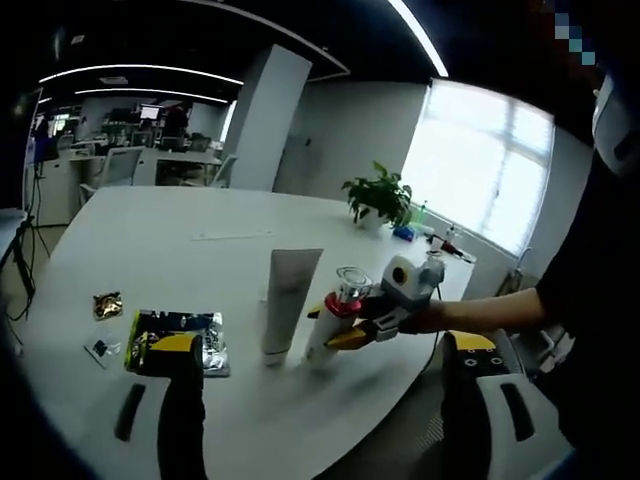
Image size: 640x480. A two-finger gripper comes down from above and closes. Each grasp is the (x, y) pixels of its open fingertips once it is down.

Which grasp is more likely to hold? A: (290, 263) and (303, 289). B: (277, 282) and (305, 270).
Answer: A

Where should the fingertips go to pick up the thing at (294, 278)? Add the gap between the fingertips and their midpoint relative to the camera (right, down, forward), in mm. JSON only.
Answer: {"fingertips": [[257, 284], [324, 269]], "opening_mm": 90, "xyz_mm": [-30, 38, 216]}

